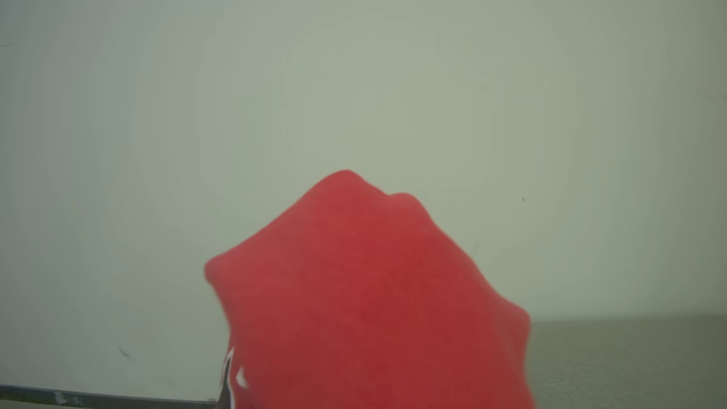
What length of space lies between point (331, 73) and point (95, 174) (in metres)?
0.471

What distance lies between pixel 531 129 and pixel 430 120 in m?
0.168

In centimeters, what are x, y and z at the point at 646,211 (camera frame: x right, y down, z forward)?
(51.0, 1.8, 49.4)

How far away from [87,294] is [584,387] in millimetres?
902

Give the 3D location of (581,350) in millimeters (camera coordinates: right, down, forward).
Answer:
(326, 224, 411)

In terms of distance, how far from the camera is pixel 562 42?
0.427 metres

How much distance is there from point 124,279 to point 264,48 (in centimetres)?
54.1

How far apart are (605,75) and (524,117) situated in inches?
5.44

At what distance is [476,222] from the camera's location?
51.0 centimetres

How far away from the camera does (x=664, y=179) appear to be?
479 mm

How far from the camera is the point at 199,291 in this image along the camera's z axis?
568 millimetres

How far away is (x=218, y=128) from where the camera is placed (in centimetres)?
47.6

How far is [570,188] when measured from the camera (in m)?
0.487

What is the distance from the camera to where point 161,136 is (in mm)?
480

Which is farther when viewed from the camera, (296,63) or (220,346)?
(220,346)

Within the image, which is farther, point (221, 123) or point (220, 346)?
point (220, 346)

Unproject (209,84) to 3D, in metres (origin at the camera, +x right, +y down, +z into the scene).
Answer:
(-0.255, -0.193, 0.457)

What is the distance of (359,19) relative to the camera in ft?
1.404

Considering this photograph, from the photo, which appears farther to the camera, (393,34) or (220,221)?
(220,221)

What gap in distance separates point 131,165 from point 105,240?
17.2cm

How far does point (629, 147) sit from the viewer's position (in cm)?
46.4
